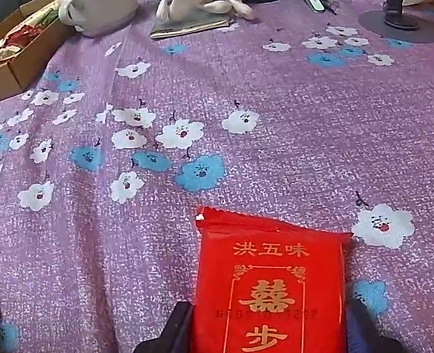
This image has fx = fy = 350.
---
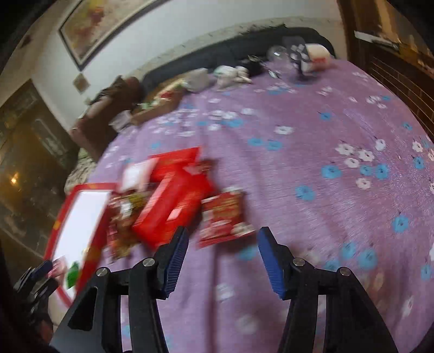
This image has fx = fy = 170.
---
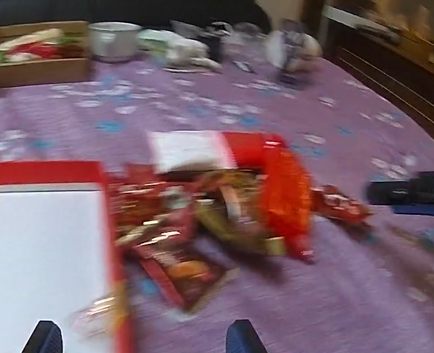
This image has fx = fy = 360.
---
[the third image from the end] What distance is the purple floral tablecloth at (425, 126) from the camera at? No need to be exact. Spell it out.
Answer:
Seven inches
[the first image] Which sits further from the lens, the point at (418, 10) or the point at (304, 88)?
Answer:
The point at (418, 10)
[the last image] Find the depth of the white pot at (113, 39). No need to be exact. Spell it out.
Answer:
Twenty-two inches
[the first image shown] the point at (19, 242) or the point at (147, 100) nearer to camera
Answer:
The point at (19, 242)
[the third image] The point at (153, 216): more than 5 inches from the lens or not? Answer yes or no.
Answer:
Yes
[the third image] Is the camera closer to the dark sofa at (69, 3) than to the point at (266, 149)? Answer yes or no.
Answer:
No
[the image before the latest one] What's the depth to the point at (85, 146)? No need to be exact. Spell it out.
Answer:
Forty-one inches
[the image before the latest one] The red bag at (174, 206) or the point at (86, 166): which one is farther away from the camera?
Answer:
The point at (86, 166)
